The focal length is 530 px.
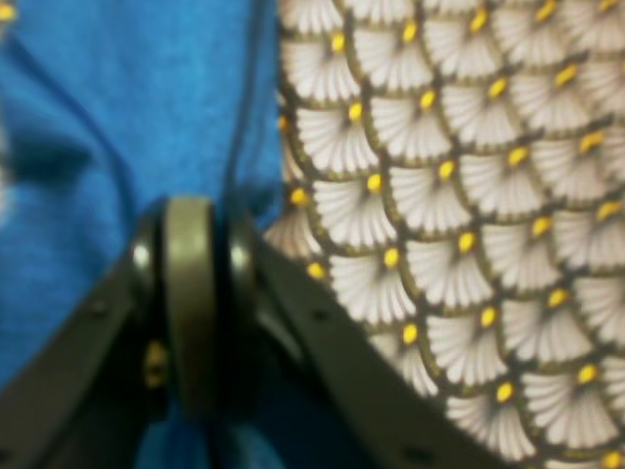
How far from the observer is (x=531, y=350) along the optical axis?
19.2 centimetres

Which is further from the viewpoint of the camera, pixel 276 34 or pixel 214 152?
pixel 276 34

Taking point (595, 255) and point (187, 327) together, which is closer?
point (187, 327)

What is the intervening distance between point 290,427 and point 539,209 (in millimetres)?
152

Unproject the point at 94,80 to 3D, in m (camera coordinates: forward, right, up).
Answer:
(0.162, -0.069, 0.049)

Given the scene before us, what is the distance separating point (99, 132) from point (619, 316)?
186 millimetres

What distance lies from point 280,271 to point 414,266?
0.327 ft

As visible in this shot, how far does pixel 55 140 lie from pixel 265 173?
6.6 centimetres

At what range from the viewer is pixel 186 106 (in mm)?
161

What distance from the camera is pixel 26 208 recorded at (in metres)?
0.149

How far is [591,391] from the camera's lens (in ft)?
0.638

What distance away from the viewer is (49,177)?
152mm

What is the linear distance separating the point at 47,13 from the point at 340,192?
0.112 m

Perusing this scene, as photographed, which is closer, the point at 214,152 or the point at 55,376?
the point at 55,376

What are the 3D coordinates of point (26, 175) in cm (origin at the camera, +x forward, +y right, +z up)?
(15.3, -8.9, 1.9)

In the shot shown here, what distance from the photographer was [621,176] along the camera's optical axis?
0.218 metres

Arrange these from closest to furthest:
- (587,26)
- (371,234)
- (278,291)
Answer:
(278,291)
(371,234)
(587,26)

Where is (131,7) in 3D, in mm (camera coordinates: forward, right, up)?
(175, -61, 76)

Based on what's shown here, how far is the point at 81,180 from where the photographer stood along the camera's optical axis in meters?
0.149

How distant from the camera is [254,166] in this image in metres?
0.165

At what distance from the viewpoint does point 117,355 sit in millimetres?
75

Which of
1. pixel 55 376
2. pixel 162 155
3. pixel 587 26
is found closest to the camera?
pixel 55 376
